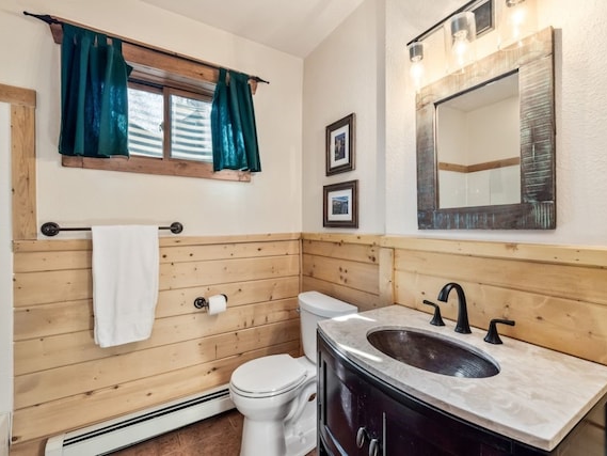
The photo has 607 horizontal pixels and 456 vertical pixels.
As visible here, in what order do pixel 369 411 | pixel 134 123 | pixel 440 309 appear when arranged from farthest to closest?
pixel 134 123 > pixel 440 309 > pixel 369 411

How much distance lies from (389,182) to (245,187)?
3.37 ft

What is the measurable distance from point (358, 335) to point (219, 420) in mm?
1401

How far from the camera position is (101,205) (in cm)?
160

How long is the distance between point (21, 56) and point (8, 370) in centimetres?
152

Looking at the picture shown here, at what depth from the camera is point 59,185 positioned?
150cm

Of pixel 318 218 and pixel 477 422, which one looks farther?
pixel 318 218

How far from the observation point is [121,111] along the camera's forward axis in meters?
1.58

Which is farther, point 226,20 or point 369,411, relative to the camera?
point 226,20

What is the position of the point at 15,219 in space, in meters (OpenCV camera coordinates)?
(-1.39, -0.04, 1.41)

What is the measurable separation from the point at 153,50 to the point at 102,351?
1.73 meters

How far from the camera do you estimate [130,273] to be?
1586mm

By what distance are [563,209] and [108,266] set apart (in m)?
1.96

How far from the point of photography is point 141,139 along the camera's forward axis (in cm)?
174

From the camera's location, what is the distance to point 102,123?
1508 millimetres

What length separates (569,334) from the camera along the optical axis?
87 centimetres

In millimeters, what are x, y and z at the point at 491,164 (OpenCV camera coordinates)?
(694, -233, 1059)

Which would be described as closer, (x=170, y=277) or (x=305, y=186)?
(x=170, y=277)

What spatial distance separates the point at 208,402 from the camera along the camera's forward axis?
184 cm

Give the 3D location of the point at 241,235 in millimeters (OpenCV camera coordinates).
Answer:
(-429, 51, 2016)

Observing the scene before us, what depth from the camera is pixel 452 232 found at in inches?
47.4

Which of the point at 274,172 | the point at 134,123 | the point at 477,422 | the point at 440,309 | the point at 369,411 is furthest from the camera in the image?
the point at 274,172

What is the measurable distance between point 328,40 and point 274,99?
1.77 ft
